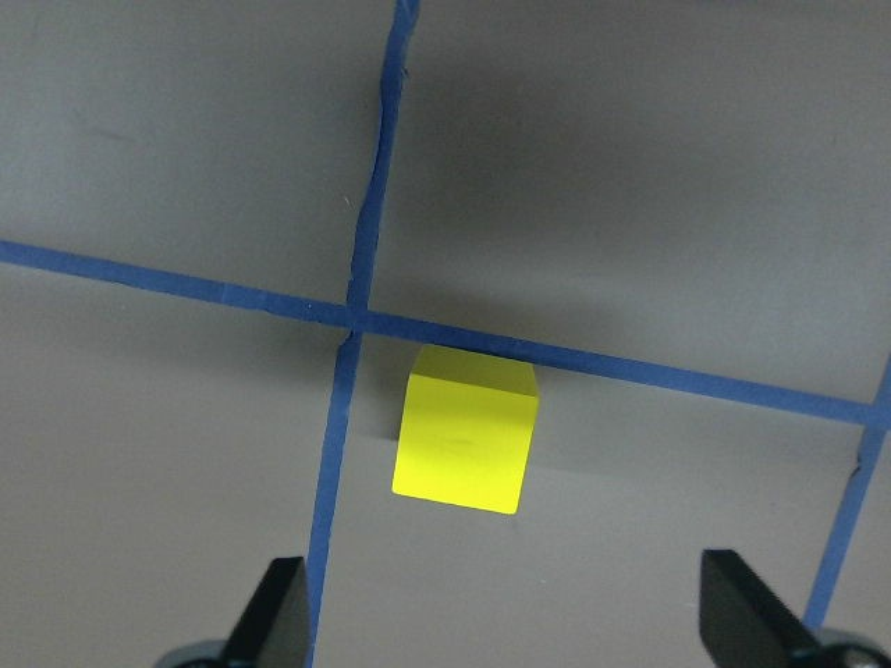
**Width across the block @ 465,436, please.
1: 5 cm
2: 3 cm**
1: 5 cm

